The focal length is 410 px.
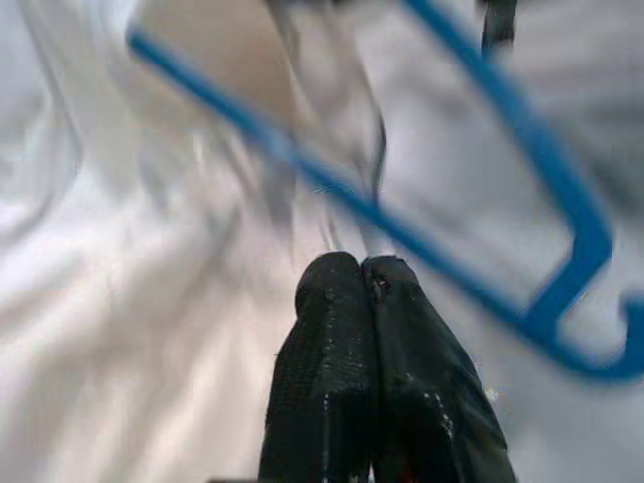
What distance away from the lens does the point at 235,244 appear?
19.9 cm

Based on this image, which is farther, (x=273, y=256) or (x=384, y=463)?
(x=273, y=256)

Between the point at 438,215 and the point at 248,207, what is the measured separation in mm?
96

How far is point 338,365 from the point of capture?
0.198 feet

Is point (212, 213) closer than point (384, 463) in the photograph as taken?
No

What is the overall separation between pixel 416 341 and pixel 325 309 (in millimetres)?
15

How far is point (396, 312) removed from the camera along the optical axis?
6.8 centimetres

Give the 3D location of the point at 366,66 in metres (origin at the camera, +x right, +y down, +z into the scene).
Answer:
(0.028, -0.112, 0.251)

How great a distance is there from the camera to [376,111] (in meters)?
0.226

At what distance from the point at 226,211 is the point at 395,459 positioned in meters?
0.174

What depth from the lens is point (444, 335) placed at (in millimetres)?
64

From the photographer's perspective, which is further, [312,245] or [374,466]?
[312,245]

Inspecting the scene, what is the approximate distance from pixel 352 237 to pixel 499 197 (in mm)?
65

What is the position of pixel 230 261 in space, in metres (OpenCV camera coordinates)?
(-0.043, 0.007, 0.192)

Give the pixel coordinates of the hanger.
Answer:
[454, 267]

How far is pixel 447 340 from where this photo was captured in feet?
0.207

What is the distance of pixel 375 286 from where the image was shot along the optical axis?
77mm

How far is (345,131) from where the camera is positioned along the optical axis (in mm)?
225
